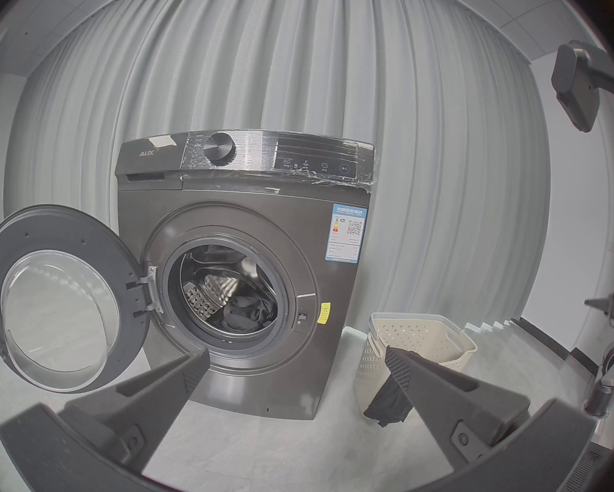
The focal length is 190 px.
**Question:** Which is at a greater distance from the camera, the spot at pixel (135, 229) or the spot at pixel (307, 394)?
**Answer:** the spot at pixel (307, 394)

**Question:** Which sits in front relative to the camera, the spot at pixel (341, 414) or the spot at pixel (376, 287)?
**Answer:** the spot at pixel (341, 414)

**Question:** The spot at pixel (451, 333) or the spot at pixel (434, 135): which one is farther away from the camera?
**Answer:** the spot at pixel (434, 135)

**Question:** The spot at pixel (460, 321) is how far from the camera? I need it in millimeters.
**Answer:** ~1080 millimeters

